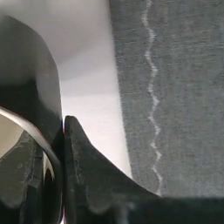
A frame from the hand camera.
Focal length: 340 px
Which has the larger depth value, the mug near (12, 66) or the surface at (142, 120)?
[1] the mug near (12, 66)
[2] the surface at (142, 120)

2

Which has the larger depth value, the surface at (23, 104) or the surface at (43, 36)?
[1] the surface at (23, 104)
[2] the surface at (43, 36)

2

is the surface at (131, 58) closer than 14 cm to the camera
[1] Yes
[2] No

2

What distance is there between the mug near (12, 66) and the surface at (43, 36)?
[1] 14.9 cm
[2] 8.5 cm

2

